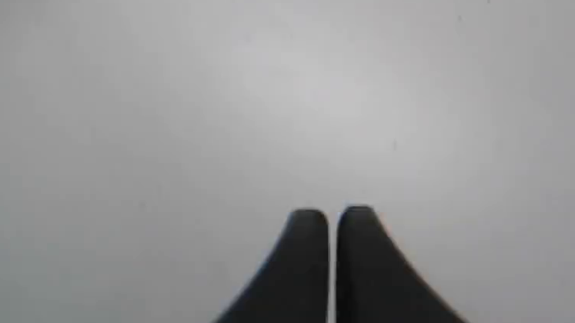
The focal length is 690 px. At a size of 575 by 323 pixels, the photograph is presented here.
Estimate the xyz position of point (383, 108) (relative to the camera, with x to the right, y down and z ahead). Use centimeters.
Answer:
(3.5, -1.9, 24.9)

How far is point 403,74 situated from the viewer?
25.0cm

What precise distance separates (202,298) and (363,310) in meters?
0.17

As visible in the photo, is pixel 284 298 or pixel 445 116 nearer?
pixel 284 298

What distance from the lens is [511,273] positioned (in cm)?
23.8

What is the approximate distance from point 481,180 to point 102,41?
0.485ft

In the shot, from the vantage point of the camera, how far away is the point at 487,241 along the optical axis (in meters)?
0.24

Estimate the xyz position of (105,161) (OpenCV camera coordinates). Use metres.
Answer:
(-0.065, 0.000, 0.254)

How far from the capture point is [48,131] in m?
0.26

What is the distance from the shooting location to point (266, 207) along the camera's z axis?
248mm

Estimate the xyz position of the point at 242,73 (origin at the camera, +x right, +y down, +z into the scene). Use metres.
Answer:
(-0.017, -0.032, 0.255)

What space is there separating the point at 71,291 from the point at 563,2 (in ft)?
0.67

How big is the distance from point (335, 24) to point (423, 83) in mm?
40

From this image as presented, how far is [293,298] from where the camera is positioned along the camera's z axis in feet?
0.29

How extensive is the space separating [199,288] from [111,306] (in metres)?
0.03

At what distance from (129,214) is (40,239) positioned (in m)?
0.03

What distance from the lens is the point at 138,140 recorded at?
10.01 inches

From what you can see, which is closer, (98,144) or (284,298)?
(284,298)

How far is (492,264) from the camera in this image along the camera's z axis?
0.24 m

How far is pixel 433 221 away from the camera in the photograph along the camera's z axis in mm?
242

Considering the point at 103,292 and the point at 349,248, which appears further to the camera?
the point at 103,292
